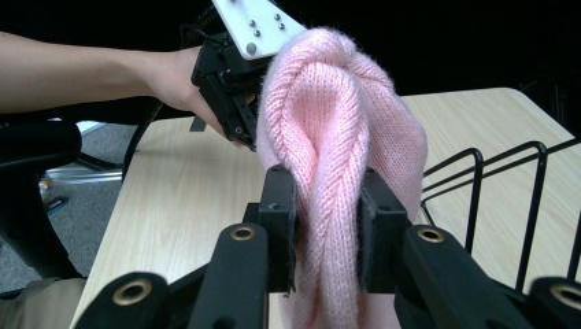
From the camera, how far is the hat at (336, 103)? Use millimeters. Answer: 94 mm.
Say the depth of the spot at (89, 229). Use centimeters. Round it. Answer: Roughly 112 cm.
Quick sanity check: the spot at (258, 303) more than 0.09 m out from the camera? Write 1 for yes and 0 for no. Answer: 0
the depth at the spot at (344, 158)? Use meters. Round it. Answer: I'd estimate 0.09 m.
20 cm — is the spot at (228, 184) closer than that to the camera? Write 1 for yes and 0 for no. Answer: 0
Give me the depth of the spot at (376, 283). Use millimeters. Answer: About 80 mm.
